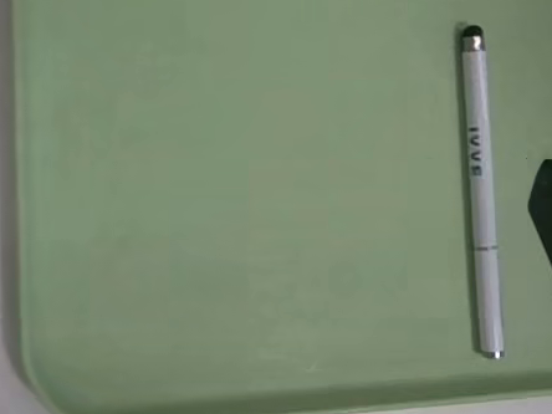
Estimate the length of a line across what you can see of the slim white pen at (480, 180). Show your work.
True span ~ 14.0 cm
Endpoints: (471, 25), (491, 359)
Apparent span = sqrt((491 - 471)**2 + (359 - 25)**2) = 335 px
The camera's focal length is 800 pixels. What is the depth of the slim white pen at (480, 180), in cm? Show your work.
Distance from the camera = focal length * true span / apparent span = 800 * 14.0 / 335 = 33.4 cm
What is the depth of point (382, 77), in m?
0.330
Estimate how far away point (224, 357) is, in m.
0.324
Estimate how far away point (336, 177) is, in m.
0.328
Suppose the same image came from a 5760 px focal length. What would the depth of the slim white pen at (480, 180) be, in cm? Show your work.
Distance from the camera = focal length * true span / apparent span = 5760 * 14.0 / 335 = 240.7 cm
